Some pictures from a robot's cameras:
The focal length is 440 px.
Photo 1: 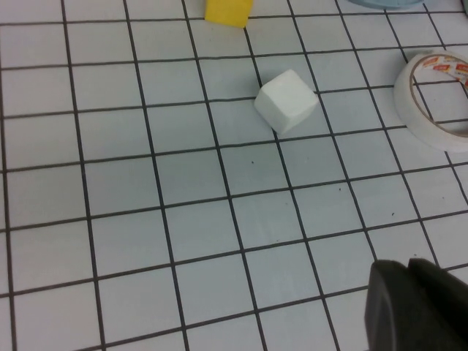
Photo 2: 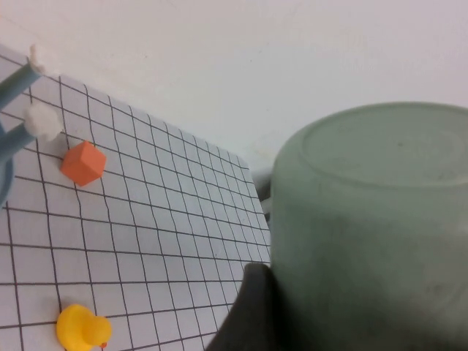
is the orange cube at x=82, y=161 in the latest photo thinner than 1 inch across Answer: nope
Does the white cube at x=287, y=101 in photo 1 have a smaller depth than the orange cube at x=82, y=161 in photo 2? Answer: yep
